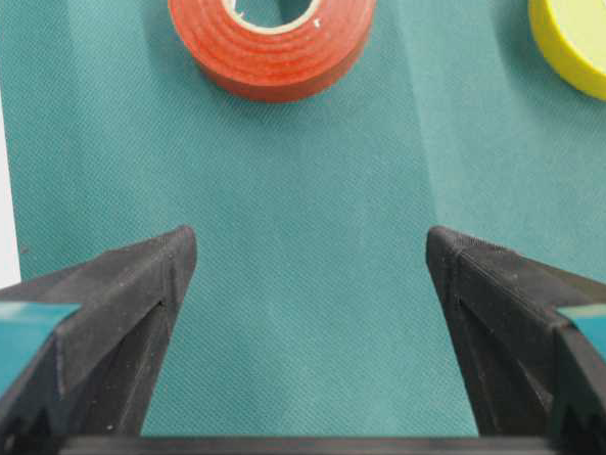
Question: For this image, determine the depth of the surface at (237, 214). Measure in cm.
Answer: 23.5 cm

Question: What's the extra depth of the surface at (58, 146) beyond the surface at (539, 324) (cm)?
Answer: 14.0 cm

Question: Which object, the surface at (519, 272) or the surface at (185, 150), has more distance to the camera?
Answer: the surface at (185, 150)

Question: Please tell me the depth of the surface at (207, 296) as seen from the camera. Measure in cm.
Answer: 23.1 cm

Question: Tell me the distance between the surface at (185, 150) and the surface at (237, 214). Measure in cm.
Answer: 3.1 cm

Question: Camera distance of the surface at (40, 378) (cm)?
Answer: 9.1 cm

